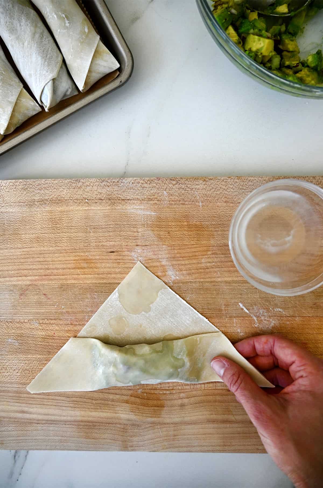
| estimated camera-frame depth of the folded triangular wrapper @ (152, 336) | 41.9 cm |
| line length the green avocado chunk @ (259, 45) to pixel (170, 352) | 28.0 cm |
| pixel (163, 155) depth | 44.0 cm |
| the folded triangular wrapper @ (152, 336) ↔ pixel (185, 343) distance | 3.2 cm |
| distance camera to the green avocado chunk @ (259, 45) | 38.7 cm |
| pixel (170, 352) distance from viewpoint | 41.1 cm |
